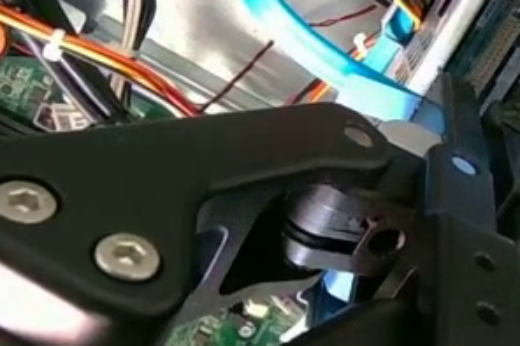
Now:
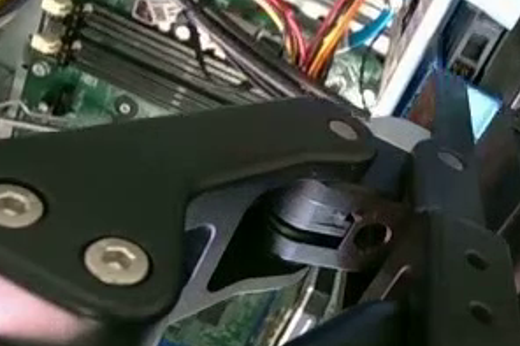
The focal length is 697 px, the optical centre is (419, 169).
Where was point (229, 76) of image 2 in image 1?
hidden
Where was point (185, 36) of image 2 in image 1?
hidden
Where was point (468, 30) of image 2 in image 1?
hidden
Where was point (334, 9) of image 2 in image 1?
hidden
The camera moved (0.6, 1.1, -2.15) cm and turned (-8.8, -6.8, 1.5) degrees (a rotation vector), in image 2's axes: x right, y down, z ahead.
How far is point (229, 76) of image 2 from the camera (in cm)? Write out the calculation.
In image 1: hidden, so can't triangulate
Depth by eye ≈ 33.4 cm
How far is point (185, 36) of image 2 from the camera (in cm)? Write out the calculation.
In image 1: hidden, so can't triangulate
Depth by eye ≈ 32.1 cm
